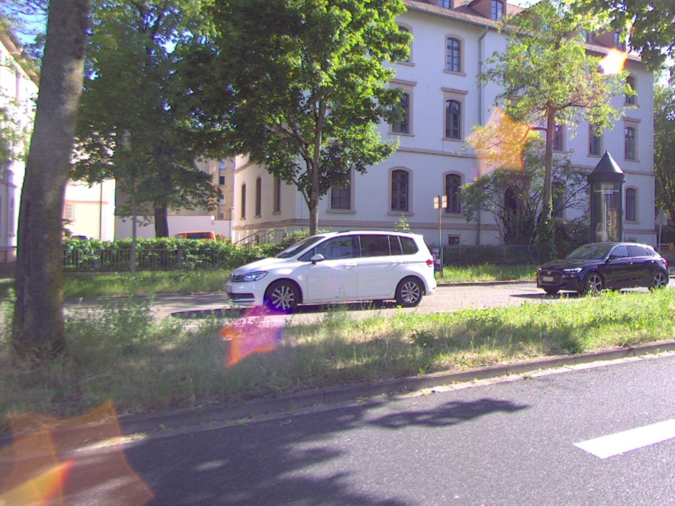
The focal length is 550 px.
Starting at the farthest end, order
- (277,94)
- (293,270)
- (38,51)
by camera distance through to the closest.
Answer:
(277,94), (293,270), (38,51)

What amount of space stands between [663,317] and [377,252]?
570 centimetres

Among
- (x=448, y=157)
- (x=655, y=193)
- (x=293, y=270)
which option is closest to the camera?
(x=293, y=270)

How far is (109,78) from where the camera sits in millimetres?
15884

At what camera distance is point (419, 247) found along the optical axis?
12.1 meters

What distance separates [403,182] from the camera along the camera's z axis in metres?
30.5

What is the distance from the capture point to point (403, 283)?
38.9 ft

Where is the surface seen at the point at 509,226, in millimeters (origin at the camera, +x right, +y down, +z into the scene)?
(9196, -1326, 28616)

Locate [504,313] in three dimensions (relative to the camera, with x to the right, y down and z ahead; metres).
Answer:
(2.47, 0.86, 7.99)

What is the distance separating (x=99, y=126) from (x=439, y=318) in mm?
12241

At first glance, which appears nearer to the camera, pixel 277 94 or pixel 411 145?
pixel 277 94

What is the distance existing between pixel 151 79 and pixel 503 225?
2336 cm

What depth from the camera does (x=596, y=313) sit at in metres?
7.60

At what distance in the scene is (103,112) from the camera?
15396mm

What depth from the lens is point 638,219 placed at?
121ft

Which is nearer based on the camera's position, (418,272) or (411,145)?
(418,272)

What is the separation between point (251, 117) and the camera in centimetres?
2077

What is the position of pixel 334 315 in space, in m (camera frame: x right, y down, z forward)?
(-0.01, 0.76, 7.23)

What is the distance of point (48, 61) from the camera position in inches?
188

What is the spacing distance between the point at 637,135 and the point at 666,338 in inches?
1409

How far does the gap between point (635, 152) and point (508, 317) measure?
35437 mm

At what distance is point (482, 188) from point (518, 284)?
14795 millimetres

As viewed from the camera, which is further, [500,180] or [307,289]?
[500,180]
